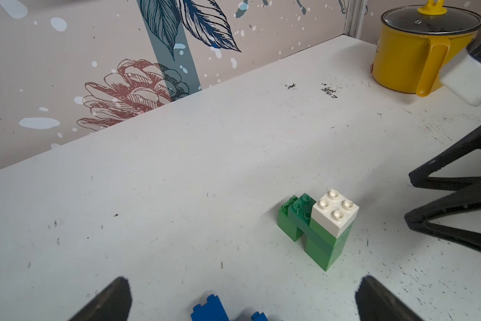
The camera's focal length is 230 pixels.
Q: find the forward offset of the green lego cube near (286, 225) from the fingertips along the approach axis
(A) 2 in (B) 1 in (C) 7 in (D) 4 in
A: C
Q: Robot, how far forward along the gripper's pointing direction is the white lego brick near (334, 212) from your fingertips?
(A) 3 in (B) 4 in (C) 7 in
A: B
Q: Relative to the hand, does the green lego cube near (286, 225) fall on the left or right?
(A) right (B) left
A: A
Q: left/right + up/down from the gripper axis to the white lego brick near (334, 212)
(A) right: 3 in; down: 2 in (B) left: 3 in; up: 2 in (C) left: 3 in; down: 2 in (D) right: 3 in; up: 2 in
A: A
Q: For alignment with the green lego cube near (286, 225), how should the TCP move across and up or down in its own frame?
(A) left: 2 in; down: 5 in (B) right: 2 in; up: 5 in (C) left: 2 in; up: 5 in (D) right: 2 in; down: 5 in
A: D
